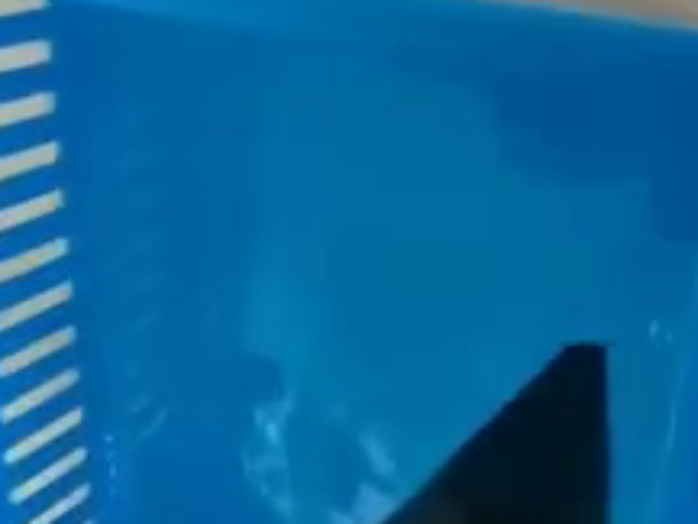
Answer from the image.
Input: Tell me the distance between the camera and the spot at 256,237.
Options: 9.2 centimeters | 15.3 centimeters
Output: 15.3 centimeters
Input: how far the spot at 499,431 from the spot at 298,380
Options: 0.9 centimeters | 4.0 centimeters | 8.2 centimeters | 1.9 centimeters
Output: 8.2 centimeters
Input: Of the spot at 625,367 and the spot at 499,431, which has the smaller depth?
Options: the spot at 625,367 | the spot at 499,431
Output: the spot at 499,431
